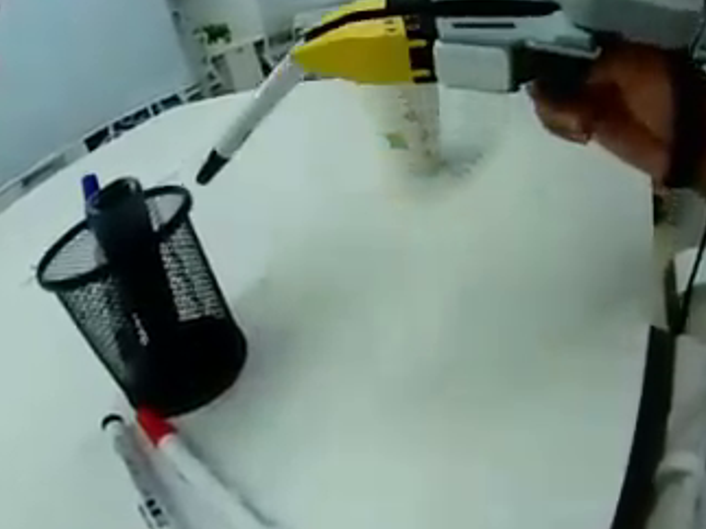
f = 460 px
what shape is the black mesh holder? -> Roughly cylindrical, open at the top
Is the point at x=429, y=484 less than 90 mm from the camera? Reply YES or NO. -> NO
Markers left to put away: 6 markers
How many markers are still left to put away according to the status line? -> There are 6 markers left to put away.
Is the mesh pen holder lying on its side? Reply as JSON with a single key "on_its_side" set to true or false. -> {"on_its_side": false}
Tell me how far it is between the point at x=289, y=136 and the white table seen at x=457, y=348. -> 476 mm
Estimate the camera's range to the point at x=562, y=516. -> 142 mm
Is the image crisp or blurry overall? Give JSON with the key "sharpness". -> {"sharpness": "blurry"}
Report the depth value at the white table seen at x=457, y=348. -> 229 mm
